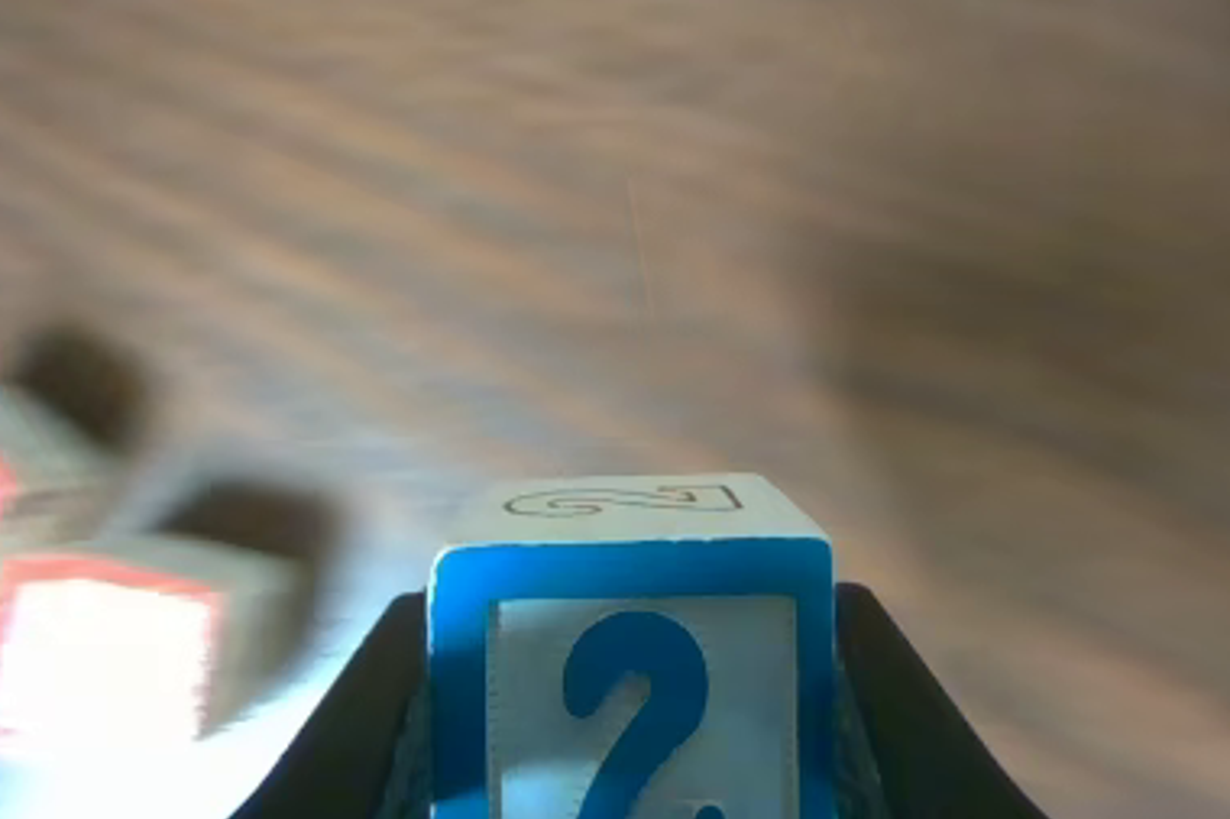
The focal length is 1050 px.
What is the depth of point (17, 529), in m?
0.175
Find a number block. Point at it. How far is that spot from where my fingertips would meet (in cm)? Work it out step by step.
Where the fingertips would meet: at (612, 675), depth ≈ 9.5 cm
Number block: at (140, 629), depth ≈ 15.7 cm
Ahead = object depth - fingertip depth = 15.7 - 9.5 = 6.2 cm
Right of the fingertips ≈ -7.1 cm
Down from the fingertips ≈ 1.6 cm
Distance = √(ahead² + right² + down²) = √(6.2² + (-7.1)² + 1.6²) = 9.6 cm
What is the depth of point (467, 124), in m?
0.193
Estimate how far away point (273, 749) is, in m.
0.183
